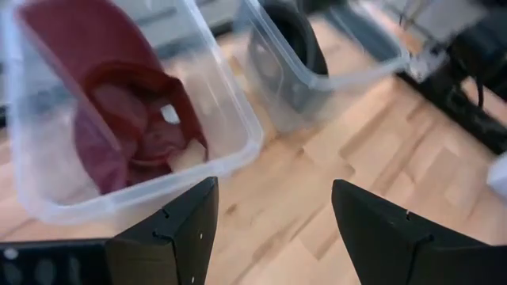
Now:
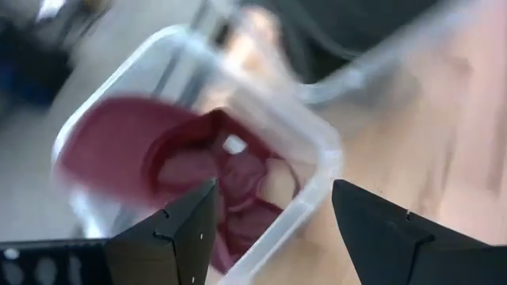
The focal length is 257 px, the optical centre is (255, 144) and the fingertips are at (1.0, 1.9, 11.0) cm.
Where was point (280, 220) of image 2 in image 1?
[167, 177]
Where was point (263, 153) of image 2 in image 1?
[193, 132]
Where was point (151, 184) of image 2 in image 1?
[85, 92]
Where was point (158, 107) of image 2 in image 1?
[135, 37]
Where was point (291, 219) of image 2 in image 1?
[177, 180]
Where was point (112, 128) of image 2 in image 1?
[81, 22]
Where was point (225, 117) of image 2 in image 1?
[179, 89]
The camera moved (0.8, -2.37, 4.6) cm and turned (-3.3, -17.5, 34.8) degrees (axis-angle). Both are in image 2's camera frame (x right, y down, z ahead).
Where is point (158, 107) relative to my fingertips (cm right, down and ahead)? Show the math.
In image 1: (135, 37)
Lens distortion: small
With the camera's turn undone = (135, 37) rotated by (3.3, 17.5, -34.8) degrees = (177, 92)
Shift in x = 177 - 158 = 19 px
Pixels from centre = 177 - 255 = -78 px
Depth = (focal length * move right - pixels from centre * move ahead) / shift = (257 * 0.8 - (-78) * 4.6) / 19 = (205.6 - (-358.8)) / 19 = 564.4 / 19 = 29.7 cm
Right of the camera = (x - centre x) * depth / focal length = (158 - 255) * 29.7 / 257 = -11.2 cm
Down from the camera = (y - centre y) * depth / focal length = (107 - 144) * 29.7 / 257 = -4.3 cm
Offset = (right, down, depth) - fingertips = (-11.2, -4.3, 29.7) - (1.0, 1.9, 11.0) = (-12.2, -6.2, 18.7) cm
Would closing now pinch that exact spot? no
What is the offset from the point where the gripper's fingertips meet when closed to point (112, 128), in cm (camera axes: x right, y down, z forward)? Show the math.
In image 1: (81, 22)
Lens distortion: small
With the camera's turn undone = (81, 22) rotated by (3.3, 17.5, -34.8) degrees = (139, 109)
Shift in x = 139 - 112 = 27 px
Pixels from centre = 139 - 255 = -116 px
Depth = (focal length * move right - pixels from centre * move ahead) / shift = (257 * 0.8 - (-116) * 4.6) / 27 = (205.6 - (-533.6)) / 27 = 739.2 / 27 = 27.4 cm
Right of the camera ~ -15.4 cm
Down from the camera ~ -1.7 cm
Offset = (right, down, depth) - fingertips = (-15.4, -1.7, 27.4) - (1.0, 1.9, 11.0) = (-16.4, -3.6, 16.4) cm
Would closing now pinch that exact spot? no
